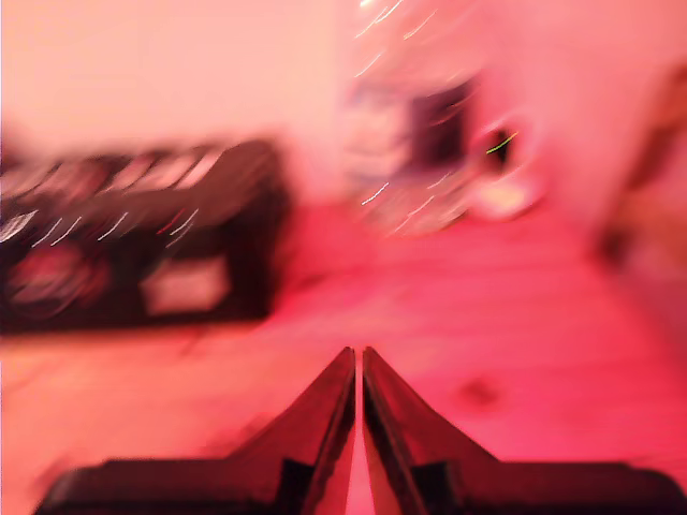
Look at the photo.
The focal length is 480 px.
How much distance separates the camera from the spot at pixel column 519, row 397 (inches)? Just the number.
14.9
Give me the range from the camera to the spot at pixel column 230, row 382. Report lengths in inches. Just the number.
16.8
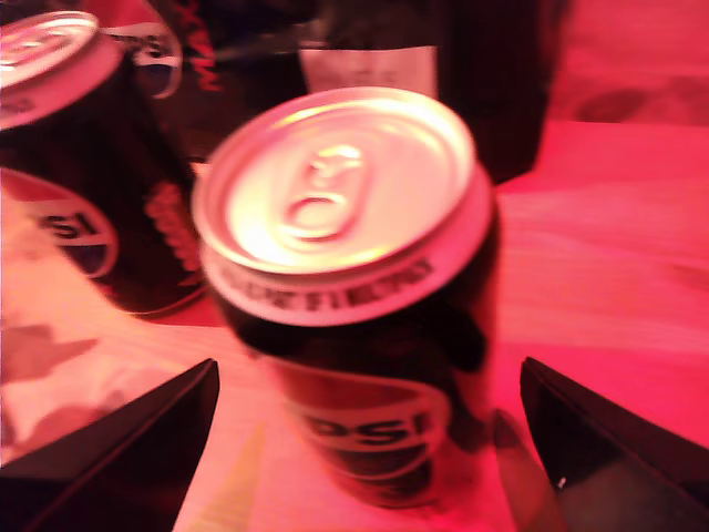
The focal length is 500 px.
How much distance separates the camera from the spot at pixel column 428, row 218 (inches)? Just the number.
3.3
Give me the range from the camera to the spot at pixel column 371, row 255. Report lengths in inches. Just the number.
3.1
